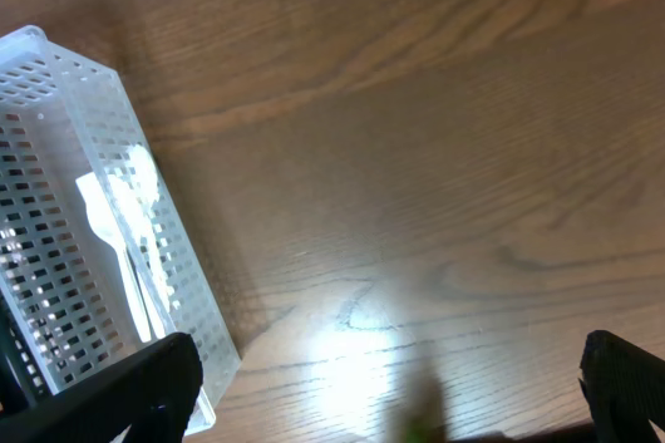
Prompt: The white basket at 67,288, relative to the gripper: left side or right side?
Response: left

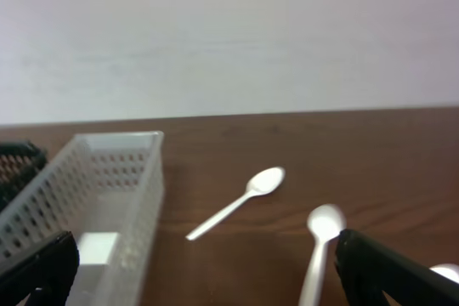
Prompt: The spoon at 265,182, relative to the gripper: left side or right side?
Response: right

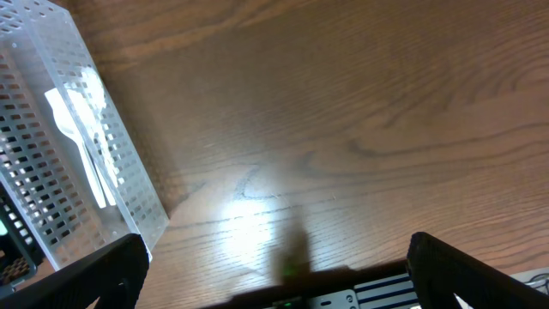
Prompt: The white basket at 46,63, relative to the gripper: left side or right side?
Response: left

